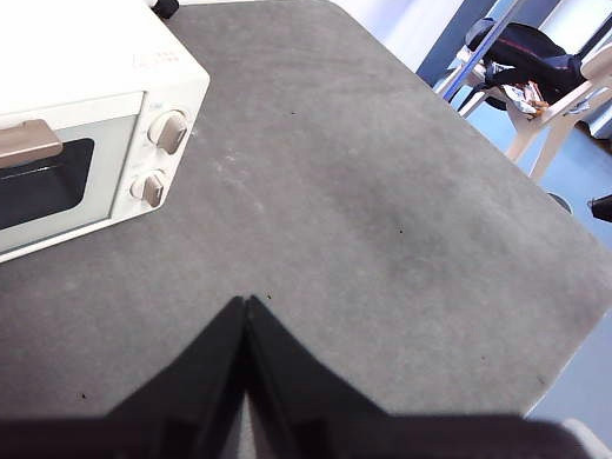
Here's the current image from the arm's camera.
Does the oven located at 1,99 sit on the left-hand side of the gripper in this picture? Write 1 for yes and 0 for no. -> 1
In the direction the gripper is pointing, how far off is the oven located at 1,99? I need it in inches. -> Roughly 9.2 in.
